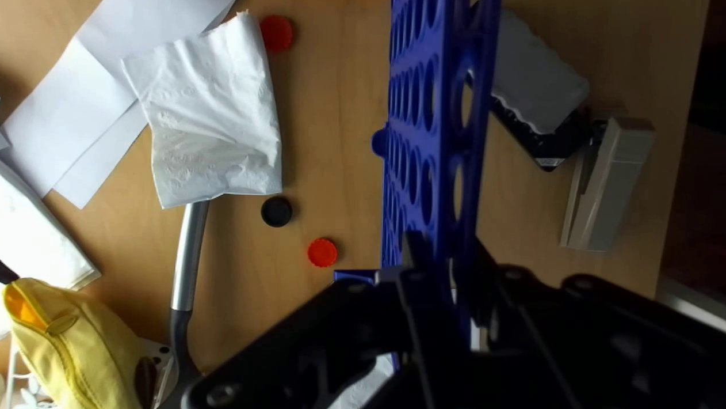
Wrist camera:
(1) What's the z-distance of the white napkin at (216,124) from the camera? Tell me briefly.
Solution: Roughly 40.4 centimetres from the viewpoint.
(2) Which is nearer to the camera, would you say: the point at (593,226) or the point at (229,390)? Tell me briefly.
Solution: Closer: the point at (229,390)
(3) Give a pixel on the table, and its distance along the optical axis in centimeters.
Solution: (334,113), 40.2 centimetres
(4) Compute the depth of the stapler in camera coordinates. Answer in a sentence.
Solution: I'd say 36.4 centimetres.
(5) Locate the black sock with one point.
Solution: There isn't a black sock in this view.
